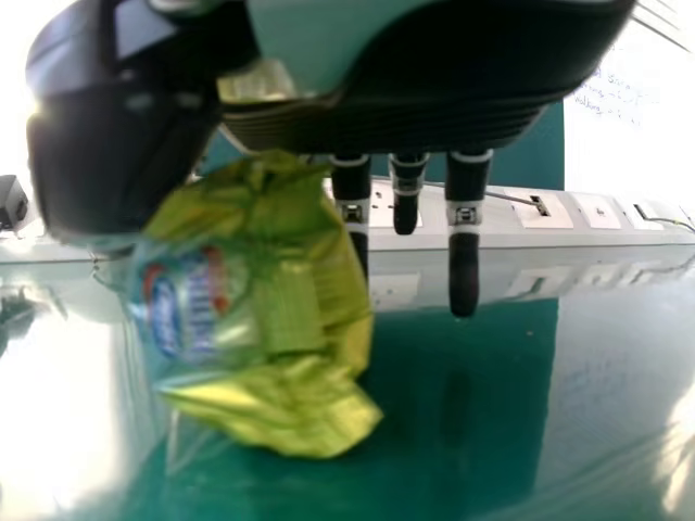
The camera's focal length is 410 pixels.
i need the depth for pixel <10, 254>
~0.372 meters
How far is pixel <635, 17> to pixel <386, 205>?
~0.823 meters
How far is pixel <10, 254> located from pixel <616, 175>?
~1.042 meters
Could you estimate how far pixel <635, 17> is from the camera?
~0.747 meters
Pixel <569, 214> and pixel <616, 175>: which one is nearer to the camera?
pixel <569, 214>
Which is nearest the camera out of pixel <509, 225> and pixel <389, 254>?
pixel <389, 254>
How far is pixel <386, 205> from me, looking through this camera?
~0.534 meters
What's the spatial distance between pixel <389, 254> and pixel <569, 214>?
~0.349 meters
